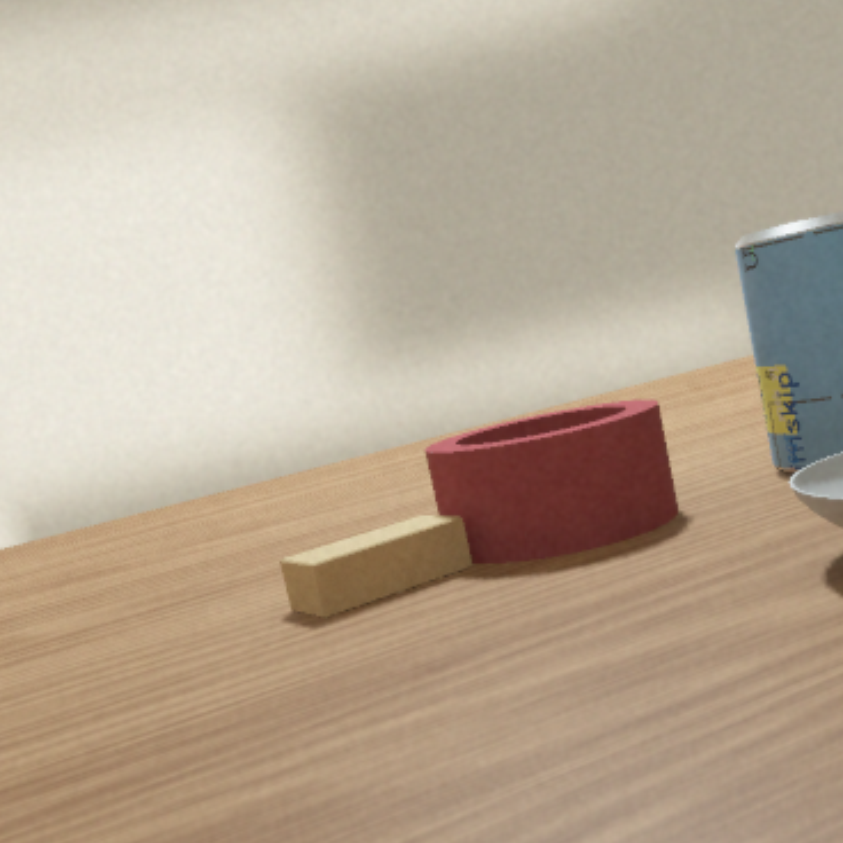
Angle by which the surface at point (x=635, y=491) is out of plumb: 0°
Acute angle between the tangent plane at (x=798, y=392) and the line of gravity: 0°
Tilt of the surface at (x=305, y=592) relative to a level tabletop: 89°
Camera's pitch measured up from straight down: 86°
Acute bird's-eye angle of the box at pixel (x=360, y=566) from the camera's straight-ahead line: 59°
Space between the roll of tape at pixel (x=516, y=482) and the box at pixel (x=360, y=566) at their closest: 4 mm
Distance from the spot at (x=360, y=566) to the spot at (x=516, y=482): 71 mm
